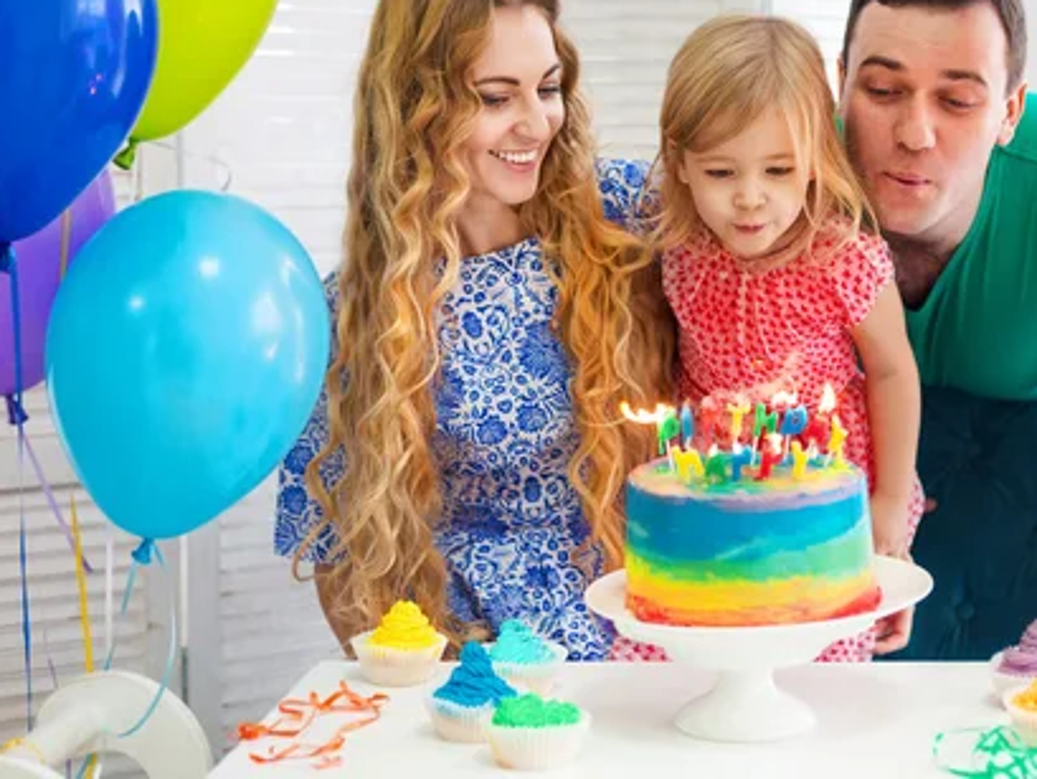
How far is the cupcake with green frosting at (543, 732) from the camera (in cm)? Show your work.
Endpoints: (486, 731), (587, 731)
True span ≈ 9.0 cm
Span in pixels = 587 − 486 = 101 px
Focal length ≈ 1820 px
Depth = focal length × true span ÷ span in pixels = 1820 × 9.0 ÷ 101 = 162.2 cm
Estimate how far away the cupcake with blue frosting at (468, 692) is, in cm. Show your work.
Endpoints: (490, 659), (437, 735)
True span ≈ 8.6 cm
Span in pixels = √((490 − 437)² + (735 − 659)²) = 93 px
Depth = focal length × true span ÷ span in pixels = 1820 × 8.6 ÷ 93 = 168.3 cm
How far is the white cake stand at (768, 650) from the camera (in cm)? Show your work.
Endpoints: (585, 603), (932, 582)
True span ≈ 32.2 cm
Span in pixels = √((932 − 585)² + (603 − 582)²) = 348 px
Depth = focal length × true span ÷ span in pixels = 1820 × 32.2 ÷ 348 = 168.4 cm
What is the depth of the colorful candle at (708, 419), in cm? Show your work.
Endpoints: (711, 395), (702, 450)
True span ≈ 5.7 cm
Span in pixels = √((711 − 702)² + (450 − 395)²) = 56 px
Depth = focal length × true span ÷ span in pixels = 1820 × 5.7 ÷ 56 = 185.2 cm
